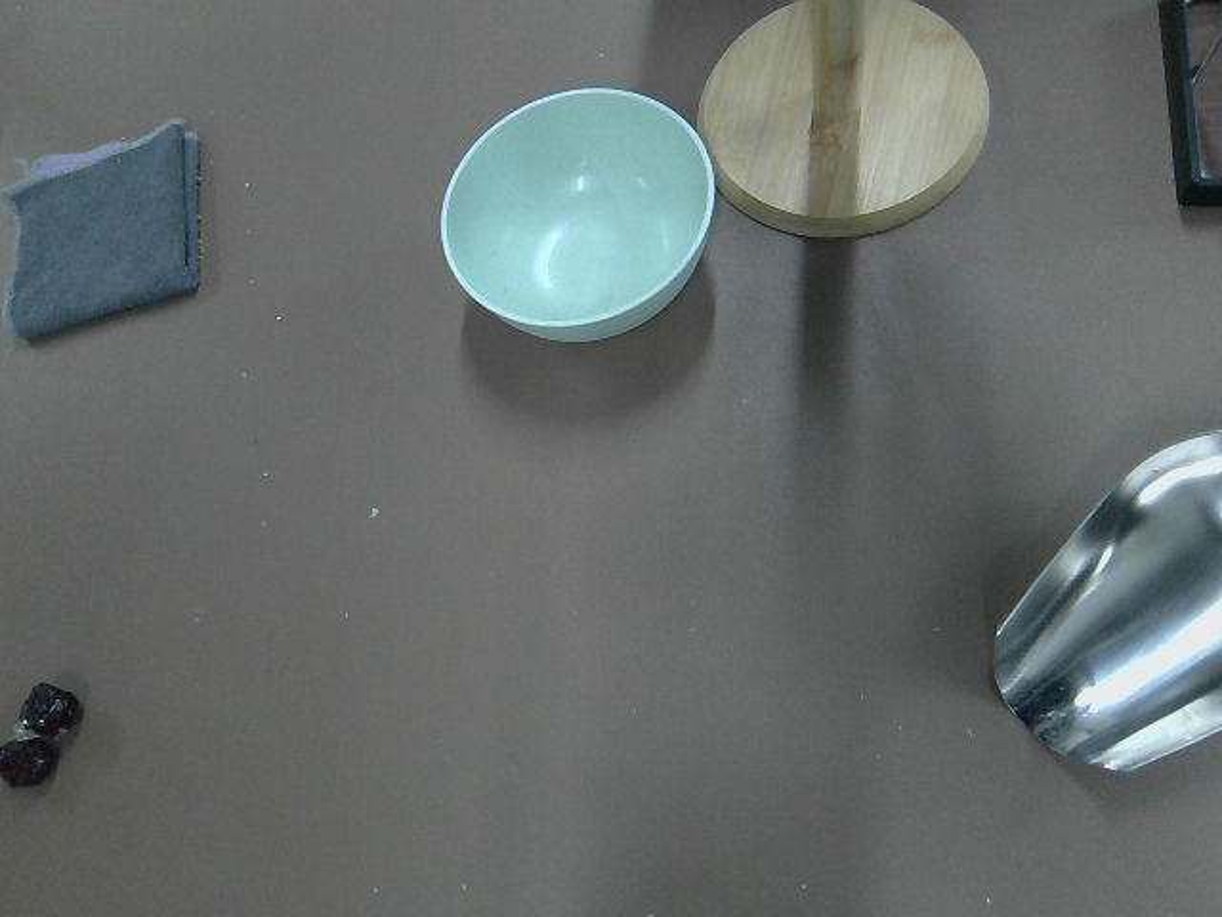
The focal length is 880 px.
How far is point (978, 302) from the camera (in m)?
0.422
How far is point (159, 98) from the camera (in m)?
0.585
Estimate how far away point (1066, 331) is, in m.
0.409
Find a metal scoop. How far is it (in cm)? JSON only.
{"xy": [1110, 648], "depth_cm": 34.3}
